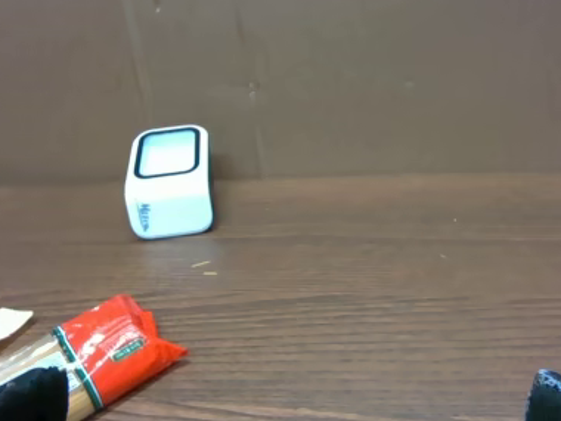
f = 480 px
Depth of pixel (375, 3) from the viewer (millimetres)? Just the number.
539

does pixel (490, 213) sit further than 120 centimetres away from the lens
no

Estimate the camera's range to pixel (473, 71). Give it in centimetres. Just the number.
54.9

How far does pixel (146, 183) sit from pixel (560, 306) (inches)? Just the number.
15.9

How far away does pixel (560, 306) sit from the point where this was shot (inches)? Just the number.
14.2

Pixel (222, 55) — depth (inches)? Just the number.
23.7

